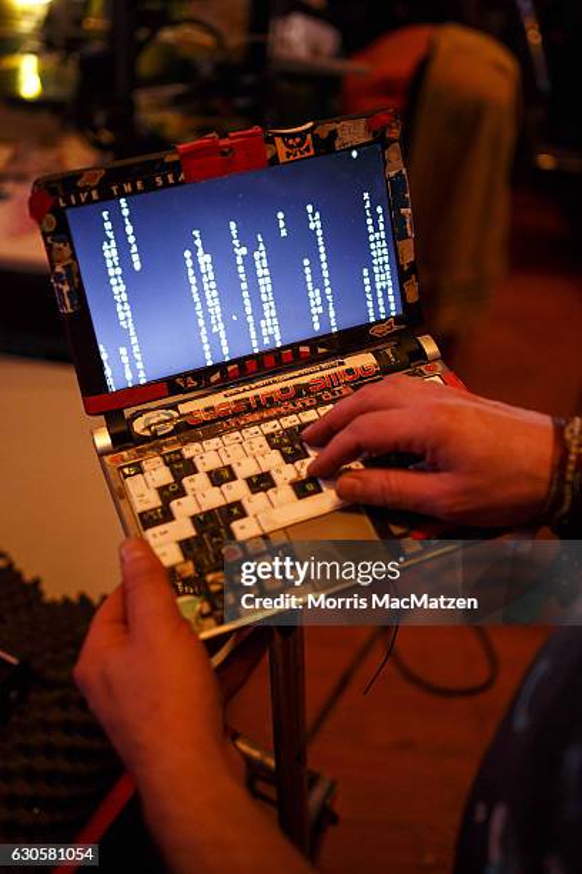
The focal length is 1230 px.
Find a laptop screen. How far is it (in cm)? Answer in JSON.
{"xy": [236, 264], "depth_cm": 88.2}
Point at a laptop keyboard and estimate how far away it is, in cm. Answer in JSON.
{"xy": [224, 497], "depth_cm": 83.0}
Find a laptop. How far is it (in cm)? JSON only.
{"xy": [236, 330], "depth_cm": 89.7}
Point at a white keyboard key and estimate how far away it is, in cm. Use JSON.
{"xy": [298, 510], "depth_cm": 82.5}
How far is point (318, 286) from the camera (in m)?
0.91
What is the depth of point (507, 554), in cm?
84.2
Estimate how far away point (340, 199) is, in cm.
88.4
